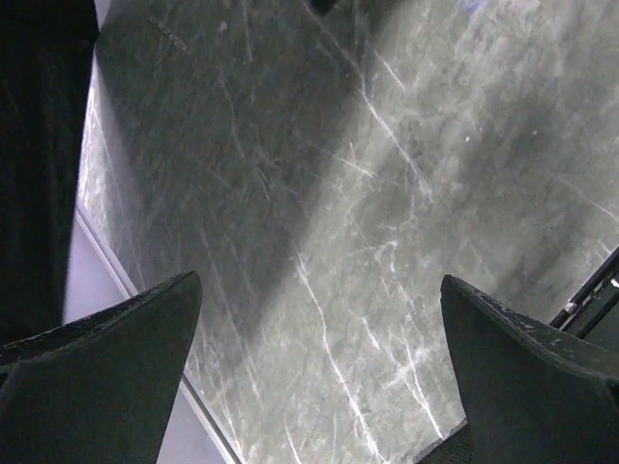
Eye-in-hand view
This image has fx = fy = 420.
which is nearer, the point at (171, 66) or the point at (399, 178)
the point at (399, 178)

Compared with the point at (305, 337), is the point at (460, 20) closer to the camera? Yes or no?
yes

I'm trying to figure out if the point at (345, 441) or the point at (515, 21) is closer to the camera. Which?
the point at (515, 21)

Estimate depth: the point at (506, 229).
10.7 inches

